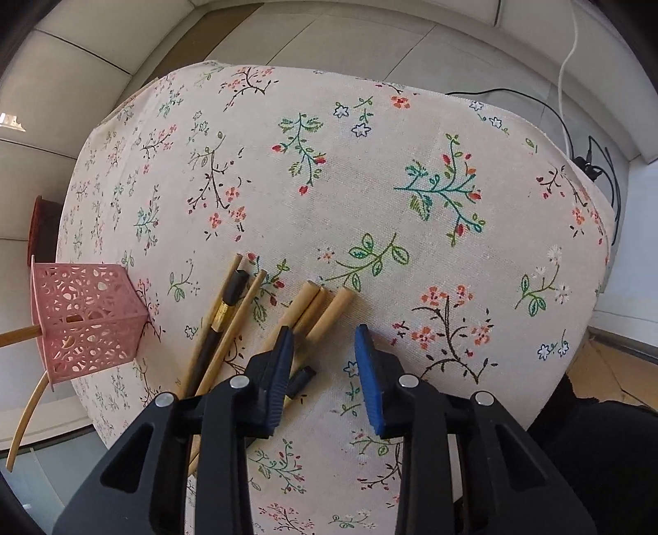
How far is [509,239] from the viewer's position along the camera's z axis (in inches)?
3.92

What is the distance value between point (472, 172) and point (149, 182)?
0.24m

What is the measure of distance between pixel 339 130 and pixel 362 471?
201mm

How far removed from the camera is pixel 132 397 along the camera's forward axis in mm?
189

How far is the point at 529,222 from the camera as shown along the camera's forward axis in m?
0.10

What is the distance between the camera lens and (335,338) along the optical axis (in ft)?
0.41

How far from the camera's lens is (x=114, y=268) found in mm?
173

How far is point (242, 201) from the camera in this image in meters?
0.14

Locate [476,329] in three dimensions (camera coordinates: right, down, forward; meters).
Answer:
(0.073, 0.028, 0.105)

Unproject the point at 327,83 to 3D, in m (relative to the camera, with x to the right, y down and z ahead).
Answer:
(0.002, -0.119, 0.128)

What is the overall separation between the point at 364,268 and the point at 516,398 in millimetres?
114

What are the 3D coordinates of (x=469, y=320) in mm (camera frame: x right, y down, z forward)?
(69, 23, 106)

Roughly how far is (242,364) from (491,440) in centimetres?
13.6

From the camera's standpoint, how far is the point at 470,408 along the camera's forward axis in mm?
62

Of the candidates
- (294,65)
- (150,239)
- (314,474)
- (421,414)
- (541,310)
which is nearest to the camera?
(421,414)

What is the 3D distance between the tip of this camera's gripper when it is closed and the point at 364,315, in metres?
0.03

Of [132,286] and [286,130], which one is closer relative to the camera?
[286,130]

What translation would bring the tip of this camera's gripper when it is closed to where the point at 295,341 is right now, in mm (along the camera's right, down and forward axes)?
(-16, -1, -2)

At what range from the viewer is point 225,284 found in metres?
0.14

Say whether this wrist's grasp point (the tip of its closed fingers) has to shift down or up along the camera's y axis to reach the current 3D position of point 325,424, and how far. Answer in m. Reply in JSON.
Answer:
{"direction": "down", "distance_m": 0.050}

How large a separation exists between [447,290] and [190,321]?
0.523 ft

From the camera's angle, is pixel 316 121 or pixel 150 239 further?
pixel 150 239

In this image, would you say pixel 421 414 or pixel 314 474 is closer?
pixel 421 414

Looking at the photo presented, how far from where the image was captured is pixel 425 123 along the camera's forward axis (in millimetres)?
111

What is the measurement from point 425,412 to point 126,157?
33.1 centimetres

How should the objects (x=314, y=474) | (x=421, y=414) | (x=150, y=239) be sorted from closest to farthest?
(x=421, y=414) → (x=314, y=474) → (x=150, y=239)

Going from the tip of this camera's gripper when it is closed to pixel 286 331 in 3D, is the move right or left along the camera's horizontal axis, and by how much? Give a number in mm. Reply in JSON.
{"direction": "left", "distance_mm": 19}
